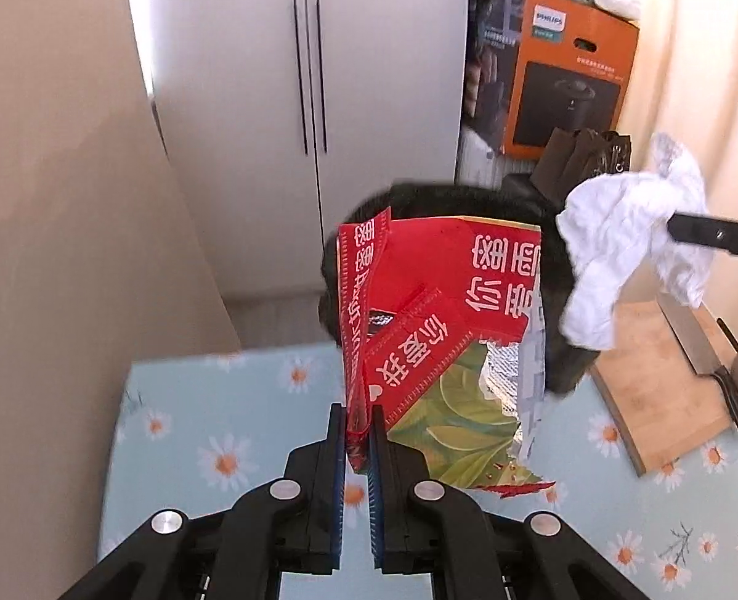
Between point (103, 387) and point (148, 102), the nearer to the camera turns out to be point (103, 387).
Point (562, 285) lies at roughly 0.37 m from the camera.
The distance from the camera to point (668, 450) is 0.32 m.
